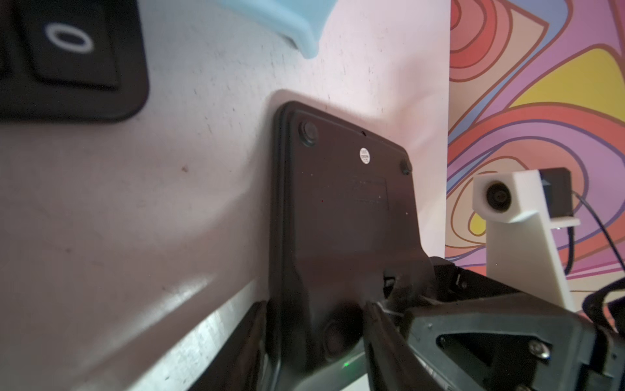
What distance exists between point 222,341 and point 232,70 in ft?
0.365

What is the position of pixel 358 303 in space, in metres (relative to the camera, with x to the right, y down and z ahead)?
(0.020, 0.047, 0.099)

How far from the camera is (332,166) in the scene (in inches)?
4.64

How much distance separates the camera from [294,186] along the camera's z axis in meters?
0.099

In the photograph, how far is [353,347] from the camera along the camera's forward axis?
0.300 ft

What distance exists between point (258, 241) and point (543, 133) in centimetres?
42.5

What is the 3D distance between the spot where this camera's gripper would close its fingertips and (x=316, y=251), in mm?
26

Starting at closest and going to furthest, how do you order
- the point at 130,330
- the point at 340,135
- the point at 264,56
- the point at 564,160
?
the point at 130,330 < the point at 264,56 < the point at 340,135 < the point at 564,160

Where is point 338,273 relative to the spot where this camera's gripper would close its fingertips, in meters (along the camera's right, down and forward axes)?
(0.011, -0.016, 0.004)

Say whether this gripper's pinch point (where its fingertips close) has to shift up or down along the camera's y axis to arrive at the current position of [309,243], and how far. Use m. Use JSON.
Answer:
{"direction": "up", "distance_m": 0.029}

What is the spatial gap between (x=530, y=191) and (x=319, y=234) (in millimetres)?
152

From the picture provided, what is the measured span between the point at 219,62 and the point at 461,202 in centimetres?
47.3

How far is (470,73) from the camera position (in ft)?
1.135

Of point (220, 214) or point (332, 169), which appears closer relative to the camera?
point (220, 214)

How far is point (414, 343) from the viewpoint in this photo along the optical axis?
0.360ft

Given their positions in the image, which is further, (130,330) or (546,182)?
(546,182)

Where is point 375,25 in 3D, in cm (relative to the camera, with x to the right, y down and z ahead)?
(4.5, -11.4, 16.0)

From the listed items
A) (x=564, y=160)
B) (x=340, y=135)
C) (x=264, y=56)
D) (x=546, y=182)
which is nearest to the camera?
(x=264, y=56)

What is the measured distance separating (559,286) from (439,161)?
0.213 metres

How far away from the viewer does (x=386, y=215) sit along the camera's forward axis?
14.3 cm

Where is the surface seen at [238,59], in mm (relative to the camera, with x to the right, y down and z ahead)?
(-31, -51, 91)

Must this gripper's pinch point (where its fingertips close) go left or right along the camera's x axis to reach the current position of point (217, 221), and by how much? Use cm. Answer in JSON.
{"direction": "left", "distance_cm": 4.1}

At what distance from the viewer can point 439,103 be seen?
28.9 cm

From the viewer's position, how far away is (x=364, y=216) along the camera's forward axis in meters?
0.127

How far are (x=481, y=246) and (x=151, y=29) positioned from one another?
0.543 metres

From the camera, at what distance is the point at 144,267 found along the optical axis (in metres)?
0.076

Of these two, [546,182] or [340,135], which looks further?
[546,182]
